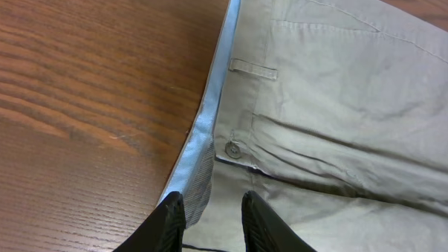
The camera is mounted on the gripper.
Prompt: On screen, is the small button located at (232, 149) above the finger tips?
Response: Yes.

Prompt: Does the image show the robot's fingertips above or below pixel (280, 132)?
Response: In the image, the robot's fingertips are below pixel (280, 132).

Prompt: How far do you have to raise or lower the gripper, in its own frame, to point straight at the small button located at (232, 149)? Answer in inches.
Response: The up/down offset of the small button located at (232, 149) from the tool axis, in gripper coordinates, is 2.2 in down.

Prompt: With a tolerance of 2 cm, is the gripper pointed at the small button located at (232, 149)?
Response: no

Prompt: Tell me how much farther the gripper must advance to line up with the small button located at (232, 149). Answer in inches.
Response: The small button located at (232, 149) is 4.9 in ahead.

